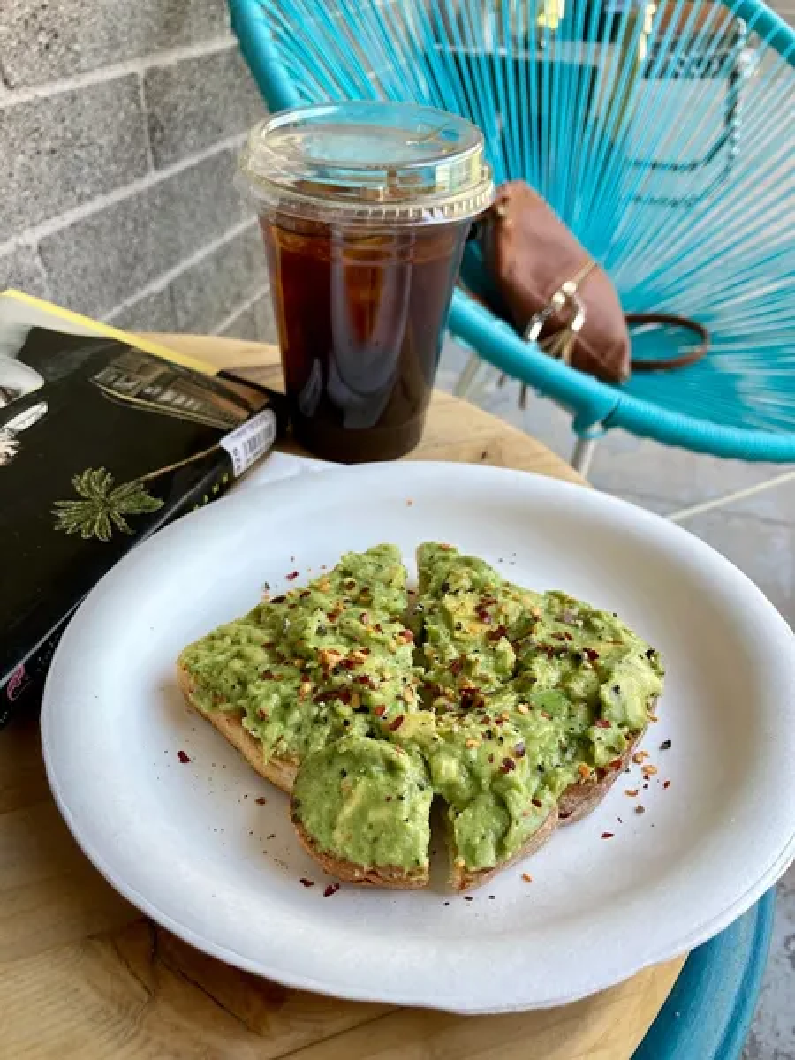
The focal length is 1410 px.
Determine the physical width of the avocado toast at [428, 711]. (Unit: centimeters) I'd say 14.7 cm.
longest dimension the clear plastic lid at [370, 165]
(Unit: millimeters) It comes to about 97 mm.
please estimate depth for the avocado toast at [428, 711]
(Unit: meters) Approximately 0.453 m.
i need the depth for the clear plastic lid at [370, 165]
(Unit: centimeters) Close to 53.3 cm.
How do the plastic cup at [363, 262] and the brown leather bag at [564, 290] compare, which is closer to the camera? That's the plastic cup.
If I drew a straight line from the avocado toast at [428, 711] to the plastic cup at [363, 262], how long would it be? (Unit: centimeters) They're about 18.9 cm apart.
